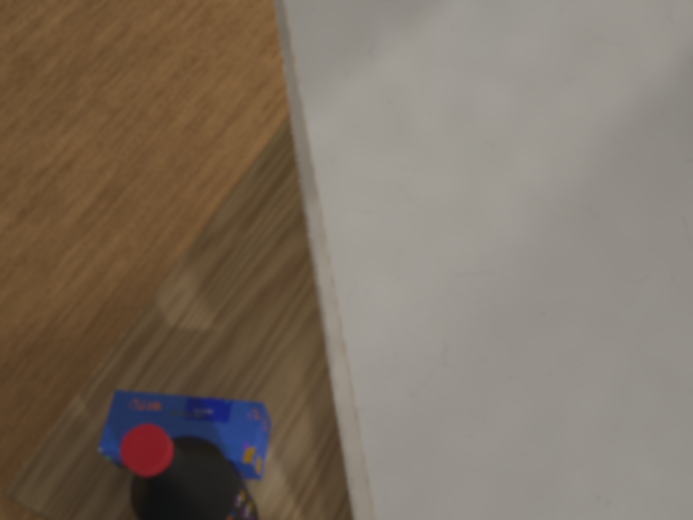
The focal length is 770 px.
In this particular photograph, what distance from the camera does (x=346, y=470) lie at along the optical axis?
80.7cm

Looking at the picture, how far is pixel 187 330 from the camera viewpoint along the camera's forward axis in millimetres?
901

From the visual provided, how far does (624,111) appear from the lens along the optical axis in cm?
28.5

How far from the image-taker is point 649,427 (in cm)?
23.0

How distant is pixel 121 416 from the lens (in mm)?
782

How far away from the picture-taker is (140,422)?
0.779m

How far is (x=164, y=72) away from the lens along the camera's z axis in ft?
6.240

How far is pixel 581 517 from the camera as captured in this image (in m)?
0.219

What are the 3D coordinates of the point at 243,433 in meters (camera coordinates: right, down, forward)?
(-0.096, 0.164, 0.770)

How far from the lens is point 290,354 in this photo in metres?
0.884
